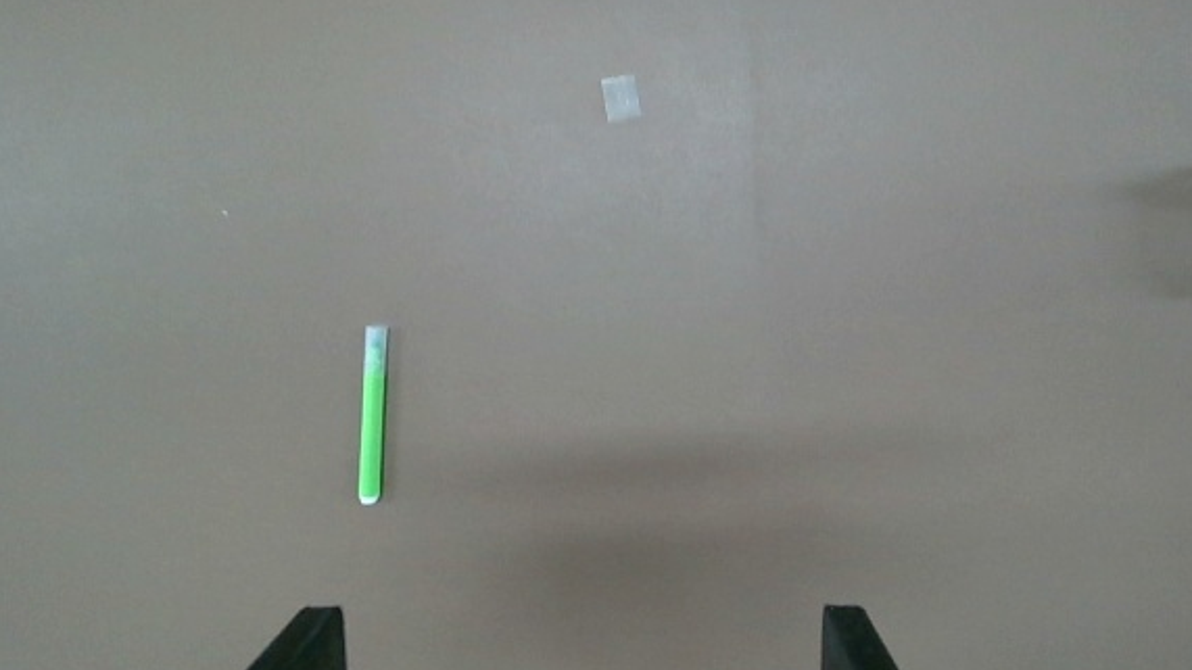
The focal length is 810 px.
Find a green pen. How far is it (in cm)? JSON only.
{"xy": [376, 335], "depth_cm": 58.8}
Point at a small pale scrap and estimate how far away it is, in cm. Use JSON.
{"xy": [618, 88], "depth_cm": 56.7}
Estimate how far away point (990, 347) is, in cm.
57.3
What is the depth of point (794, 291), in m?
0.576
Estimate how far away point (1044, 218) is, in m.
0.562
